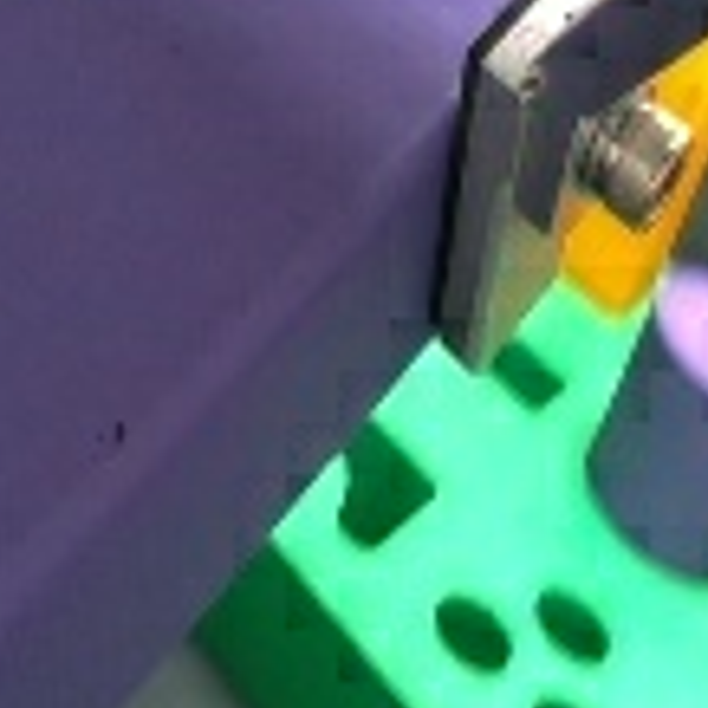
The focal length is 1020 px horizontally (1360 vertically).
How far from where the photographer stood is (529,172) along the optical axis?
10.9cm

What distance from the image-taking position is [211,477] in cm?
9.8

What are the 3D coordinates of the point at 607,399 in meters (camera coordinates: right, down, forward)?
(0.087, 0.012, 0.359)

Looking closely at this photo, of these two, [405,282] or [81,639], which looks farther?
[405,282]

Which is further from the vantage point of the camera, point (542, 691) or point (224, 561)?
point (542, 691)

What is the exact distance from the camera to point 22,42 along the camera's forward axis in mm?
107

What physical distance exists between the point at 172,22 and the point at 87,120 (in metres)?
0.014

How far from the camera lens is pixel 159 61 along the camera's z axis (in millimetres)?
108

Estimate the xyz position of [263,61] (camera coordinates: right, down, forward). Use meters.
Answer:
(-0.010, -0.024, 0.109)

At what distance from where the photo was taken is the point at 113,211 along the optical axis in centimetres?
9.9

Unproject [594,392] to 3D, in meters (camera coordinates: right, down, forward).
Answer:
(0.082, 0.010, 0.360)

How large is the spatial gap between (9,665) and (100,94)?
0.150 feet

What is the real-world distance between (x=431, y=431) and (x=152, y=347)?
0.233 meters

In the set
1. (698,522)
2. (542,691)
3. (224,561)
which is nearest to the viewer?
(224,561)

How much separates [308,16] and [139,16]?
0.019 metres

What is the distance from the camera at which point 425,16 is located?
11.4 centimetres

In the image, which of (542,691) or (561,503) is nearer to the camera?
(542,691)

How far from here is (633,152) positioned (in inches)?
4.22

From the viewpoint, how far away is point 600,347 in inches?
14.91

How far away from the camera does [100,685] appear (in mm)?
99

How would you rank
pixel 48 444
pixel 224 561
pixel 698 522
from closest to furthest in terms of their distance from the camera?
1. pixel 48 444
2. pixel 224 561
3. pixel 698 522

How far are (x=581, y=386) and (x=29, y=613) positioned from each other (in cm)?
29.7

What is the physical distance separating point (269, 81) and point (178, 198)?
15 millimetres
